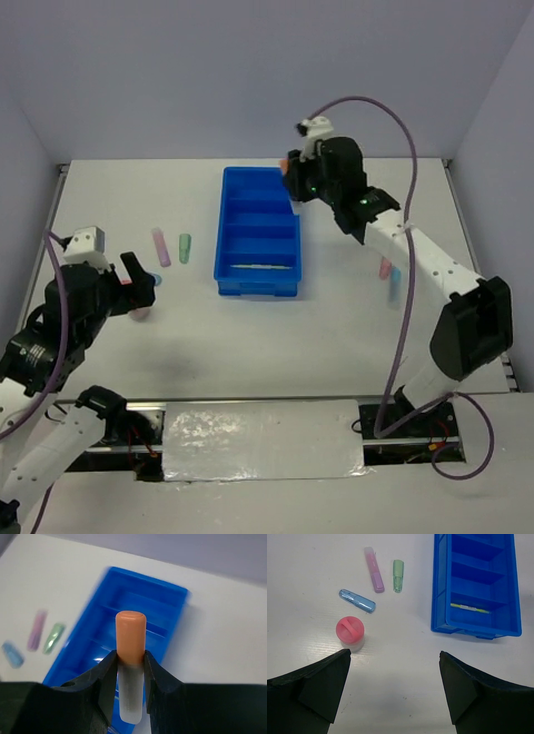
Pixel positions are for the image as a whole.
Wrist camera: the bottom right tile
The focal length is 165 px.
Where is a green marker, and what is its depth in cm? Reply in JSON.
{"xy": [398, 576], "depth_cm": 40.7}
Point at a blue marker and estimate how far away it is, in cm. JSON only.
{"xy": [356, 600], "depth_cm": 36.5}
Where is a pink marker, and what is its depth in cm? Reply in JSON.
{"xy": [374, 569], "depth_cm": 39.2}
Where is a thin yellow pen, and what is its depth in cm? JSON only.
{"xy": [469, 608], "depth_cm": 44.1}
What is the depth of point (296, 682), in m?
0.075
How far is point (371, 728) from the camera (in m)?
0.337
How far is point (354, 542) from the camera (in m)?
0.404
